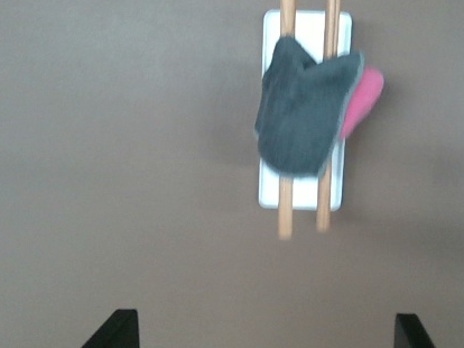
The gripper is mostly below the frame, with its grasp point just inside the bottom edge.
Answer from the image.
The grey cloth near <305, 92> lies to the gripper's right.
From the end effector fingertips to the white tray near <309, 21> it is 42.9 cm.
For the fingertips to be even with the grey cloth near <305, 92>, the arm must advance 25.0 cm.
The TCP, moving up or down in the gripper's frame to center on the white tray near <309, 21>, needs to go 21.1 cm up.
